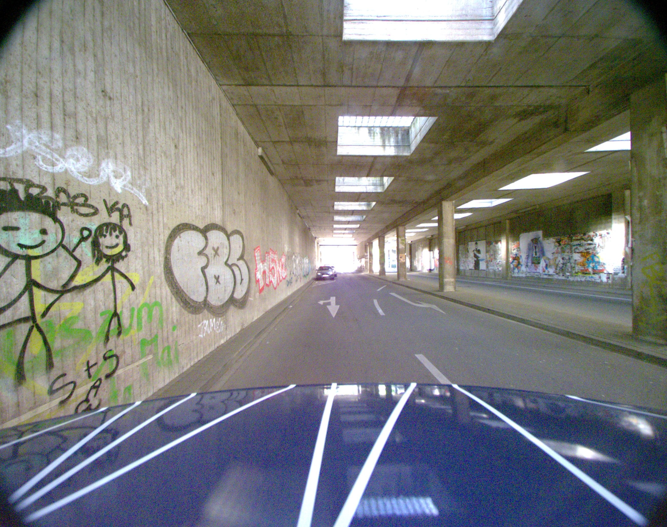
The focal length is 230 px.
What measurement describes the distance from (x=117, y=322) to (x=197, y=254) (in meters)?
1.56

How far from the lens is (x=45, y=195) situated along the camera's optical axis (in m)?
1.76

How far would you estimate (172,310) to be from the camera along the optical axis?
3.08m

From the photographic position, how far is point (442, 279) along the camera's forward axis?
10.6 m

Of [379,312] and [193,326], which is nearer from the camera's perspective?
[193,326]

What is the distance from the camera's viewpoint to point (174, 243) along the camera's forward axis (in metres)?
3.18

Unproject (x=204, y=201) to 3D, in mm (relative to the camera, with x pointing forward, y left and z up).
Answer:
(3931, 2184, 1083)

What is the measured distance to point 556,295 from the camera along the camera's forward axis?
10.6 meters

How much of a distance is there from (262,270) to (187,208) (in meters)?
3.73

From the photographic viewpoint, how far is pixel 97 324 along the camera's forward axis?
2.10m

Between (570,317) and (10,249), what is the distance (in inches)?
392

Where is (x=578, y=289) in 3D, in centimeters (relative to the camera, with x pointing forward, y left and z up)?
(1198, -1245, -118)

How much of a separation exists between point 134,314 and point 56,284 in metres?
0.80

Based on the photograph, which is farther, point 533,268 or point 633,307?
point 533,268

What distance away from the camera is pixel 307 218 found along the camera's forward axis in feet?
55.7

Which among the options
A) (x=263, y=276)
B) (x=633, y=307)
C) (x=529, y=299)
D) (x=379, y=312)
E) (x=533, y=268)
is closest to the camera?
(x=633, y=307)

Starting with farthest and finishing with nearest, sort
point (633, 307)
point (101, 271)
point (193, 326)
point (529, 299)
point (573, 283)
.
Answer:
point (573, 283) → point (529, 299) → point (633, 307) → point (193, 326) → point (101, 271)

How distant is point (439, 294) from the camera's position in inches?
417

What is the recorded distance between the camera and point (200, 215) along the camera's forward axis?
381 cm

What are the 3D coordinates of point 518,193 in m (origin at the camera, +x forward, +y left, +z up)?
(11.45, -8.99, 3.54)

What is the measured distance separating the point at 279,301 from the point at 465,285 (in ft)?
40.9

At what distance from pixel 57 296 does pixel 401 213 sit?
50.8 ft

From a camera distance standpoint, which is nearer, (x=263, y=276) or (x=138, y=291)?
(x=138, y=291)
